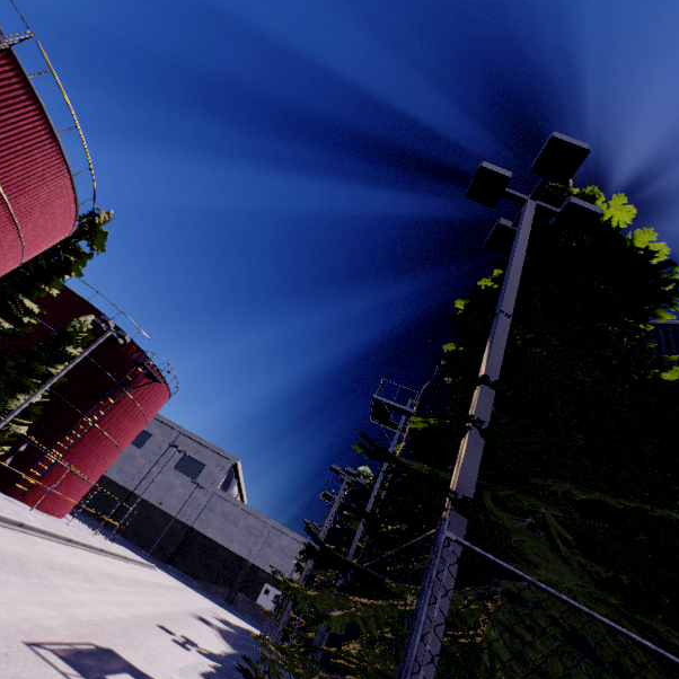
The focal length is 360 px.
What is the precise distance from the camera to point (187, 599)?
2772cm

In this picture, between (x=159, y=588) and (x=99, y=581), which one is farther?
(x=159, y=588)

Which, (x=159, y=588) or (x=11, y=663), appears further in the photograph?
(x=159, y=588)

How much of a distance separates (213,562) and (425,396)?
51948 mm

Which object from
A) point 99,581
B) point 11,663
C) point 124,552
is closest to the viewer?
point 11,663

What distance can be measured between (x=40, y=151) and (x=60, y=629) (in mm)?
17218

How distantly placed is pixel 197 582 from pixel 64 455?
3249 centimetres

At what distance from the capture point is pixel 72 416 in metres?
25.9

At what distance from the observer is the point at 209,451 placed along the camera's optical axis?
57204mm

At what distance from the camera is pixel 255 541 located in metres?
51.2

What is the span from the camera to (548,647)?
12.0 ft

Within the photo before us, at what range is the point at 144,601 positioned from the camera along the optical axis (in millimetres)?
16916

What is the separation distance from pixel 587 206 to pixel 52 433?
31.7m

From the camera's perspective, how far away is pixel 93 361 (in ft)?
88.1

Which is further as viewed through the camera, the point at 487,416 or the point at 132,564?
the point at 132,564

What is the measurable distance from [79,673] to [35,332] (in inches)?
999

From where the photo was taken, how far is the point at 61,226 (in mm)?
18916

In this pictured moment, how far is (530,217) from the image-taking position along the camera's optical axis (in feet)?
21.9

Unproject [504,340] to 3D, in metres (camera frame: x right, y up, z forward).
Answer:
(2.19, -0.01, 4.75)

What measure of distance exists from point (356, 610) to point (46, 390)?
28.7 metres

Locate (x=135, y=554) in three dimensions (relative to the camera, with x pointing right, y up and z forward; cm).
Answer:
(-2426, -2566, 4335)

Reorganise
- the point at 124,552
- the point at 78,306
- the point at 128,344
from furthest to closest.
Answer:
the point at 124,552, the point at 128,344, the point at 78,306

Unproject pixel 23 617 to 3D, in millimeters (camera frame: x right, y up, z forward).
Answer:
(-6577, -5787, 7577)
